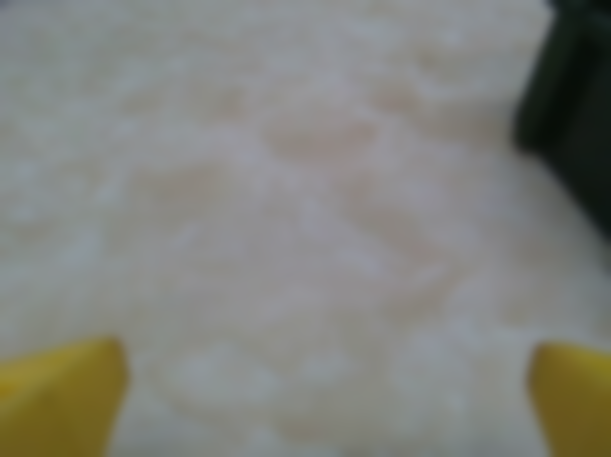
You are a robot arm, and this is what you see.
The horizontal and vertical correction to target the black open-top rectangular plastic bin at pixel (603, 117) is twelve centimetres right and three centimetres up.
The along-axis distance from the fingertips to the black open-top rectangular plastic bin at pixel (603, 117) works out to eleven centimetres.
